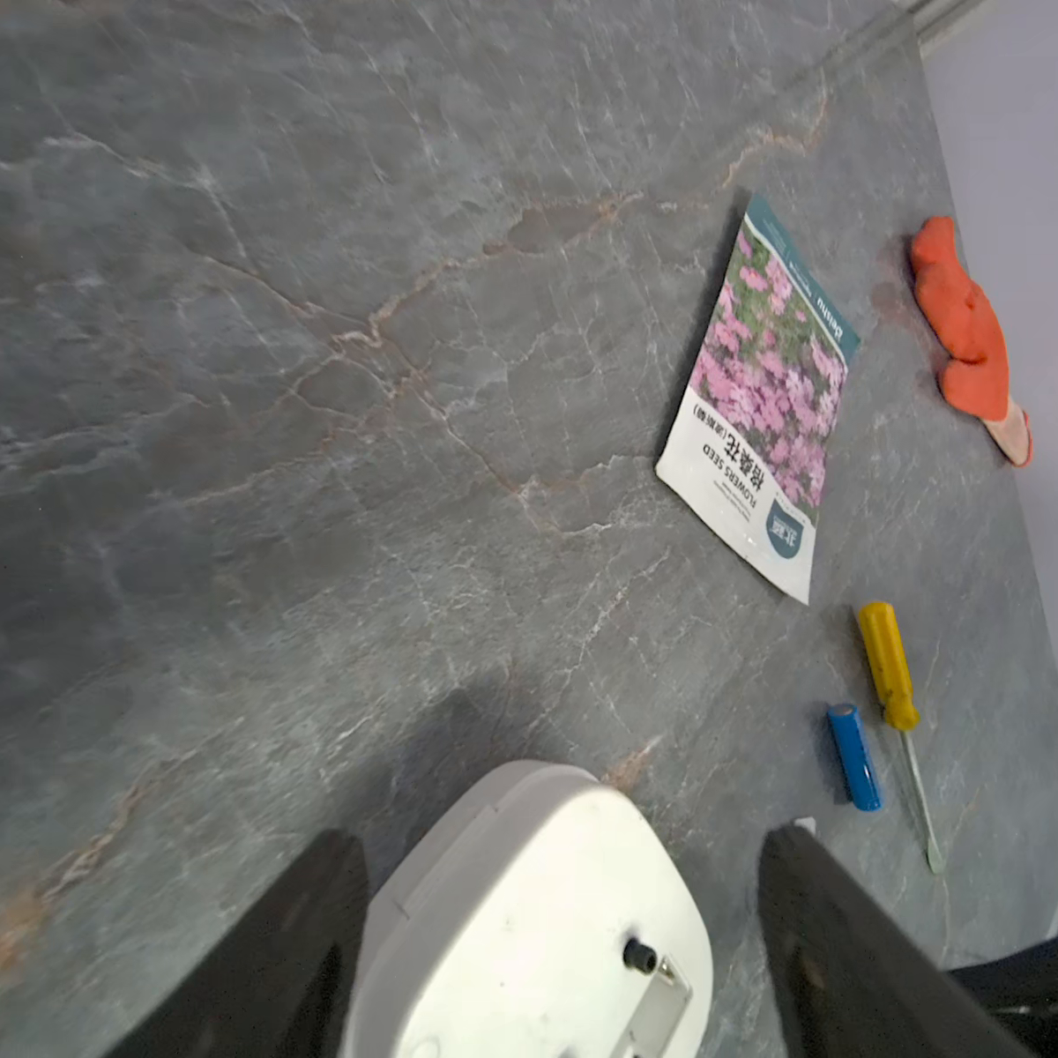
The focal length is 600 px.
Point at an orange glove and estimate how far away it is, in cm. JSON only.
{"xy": [949, 295], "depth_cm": 44.1}
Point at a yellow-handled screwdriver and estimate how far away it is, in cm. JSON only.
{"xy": [878, 626], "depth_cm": 31.7}
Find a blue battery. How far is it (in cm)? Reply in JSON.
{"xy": [843, 714], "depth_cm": 29.2}
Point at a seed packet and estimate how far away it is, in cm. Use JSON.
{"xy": [743, 457], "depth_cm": 27.0}
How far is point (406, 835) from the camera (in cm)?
16.4
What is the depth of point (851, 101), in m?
0.418
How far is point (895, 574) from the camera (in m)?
0.365
